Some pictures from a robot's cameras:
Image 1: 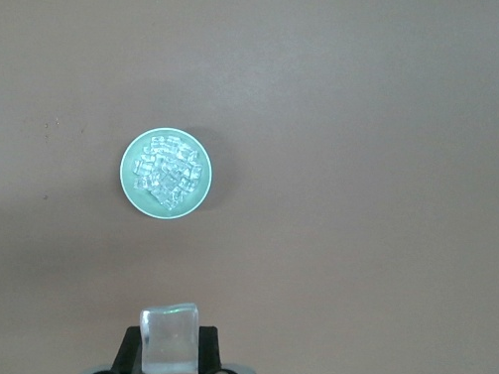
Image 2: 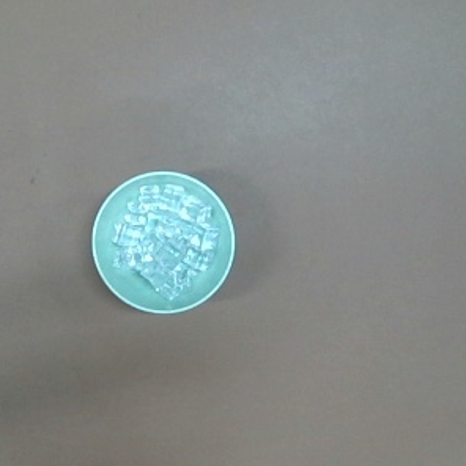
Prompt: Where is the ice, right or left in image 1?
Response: left

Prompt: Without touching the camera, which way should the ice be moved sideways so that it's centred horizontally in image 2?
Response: right

